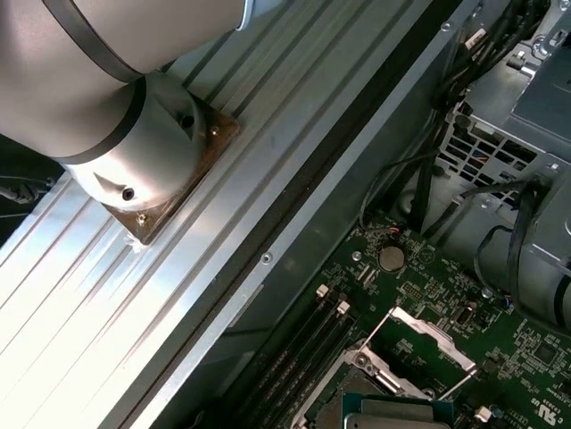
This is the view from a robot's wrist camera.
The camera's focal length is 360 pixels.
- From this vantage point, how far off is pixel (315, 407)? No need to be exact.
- 0.20 m
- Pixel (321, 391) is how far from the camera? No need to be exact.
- 0.20 m
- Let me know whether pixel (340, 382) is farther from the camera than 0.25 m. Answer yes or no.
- no
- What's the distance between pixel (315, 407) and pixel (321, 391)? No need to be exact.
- 0.01 m
